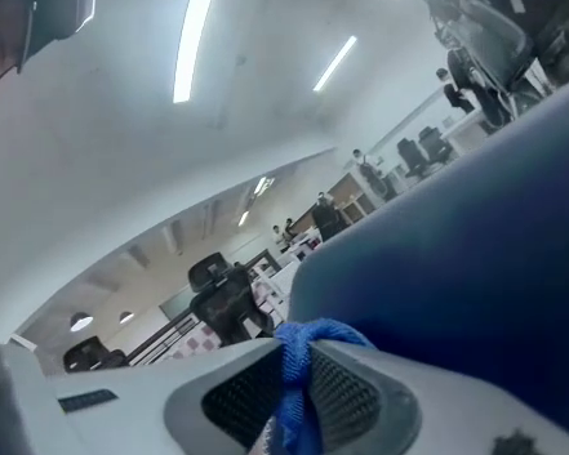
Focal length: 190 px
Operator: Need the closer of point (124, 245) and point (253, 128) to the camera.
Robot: point (124, 245)
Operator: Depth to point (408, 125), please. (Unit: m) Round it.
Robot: 3.8 metres
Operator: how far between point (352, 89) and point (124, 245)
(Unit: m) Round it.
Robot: 5.6 metres
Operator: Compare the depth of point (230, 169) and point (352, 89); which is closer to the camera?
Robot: point (230, 169)
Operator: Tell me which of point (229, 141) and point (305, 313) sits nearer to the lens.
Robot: point (305, 313)
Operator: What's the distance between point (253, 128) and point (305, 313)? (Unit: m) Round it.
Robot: 4.6 metres
